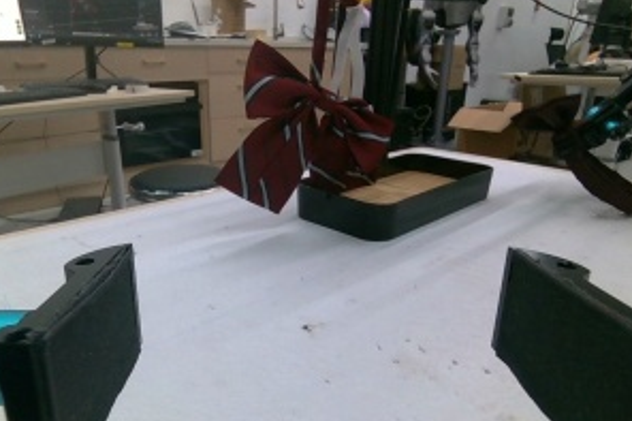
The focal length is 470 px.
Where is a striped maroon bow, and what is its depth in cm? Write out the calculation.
Pixel: (336, 148)
Endpoints: (274, 209), (324, 88)
Size in the image = sqrt((324 - 274)^2 + (209 - 88)^2) = 131 px
True size ≈ 9.8 cm
Distance = focal length * true size / size in the image = 470 * 9.8 / 131 = 35.2 cm
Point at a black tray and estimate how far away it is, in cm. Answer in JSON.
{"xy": [376, 223], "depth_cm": 35.4}
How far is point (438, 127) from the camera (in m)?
3.365
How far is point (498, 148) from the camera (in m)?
2.188
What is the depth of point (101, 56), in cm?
232.8
